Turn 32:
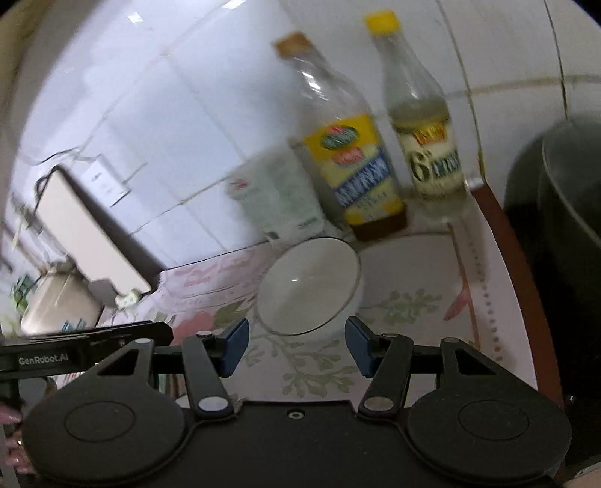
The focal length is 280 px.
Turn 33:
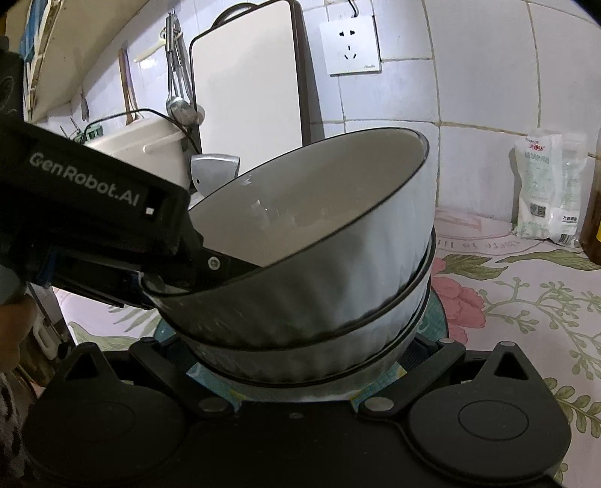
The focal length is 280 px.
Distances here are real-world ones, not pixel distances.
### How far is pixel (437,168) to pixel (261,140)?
Around 29.2 centimetres, point to point.

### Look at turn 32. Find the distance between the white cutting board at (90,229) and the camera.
It's roughly 48.0 centimetres from the lens.

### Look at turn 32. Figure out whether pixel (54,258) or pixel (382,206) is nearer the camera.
Pixel (382,206) is closest.

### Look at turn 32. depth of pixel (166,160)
I'd estimate 38.1 centimetres.

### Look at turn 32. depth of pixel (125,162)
Pixel (125,162) sits about 38.8 centimetres away.

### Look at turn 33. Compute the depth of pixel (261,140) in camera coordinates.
45.3 centimetres, roughly.

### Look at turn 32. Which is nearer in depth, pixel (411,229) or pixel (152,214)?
The nearer one is pixel (411,229).

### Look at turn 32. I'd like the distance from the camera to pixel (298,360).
About 28.9 centimetres from the camera.

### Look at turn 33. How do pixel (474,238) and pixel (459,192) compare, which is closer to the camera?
Pretty sure it's pixel (474,238).

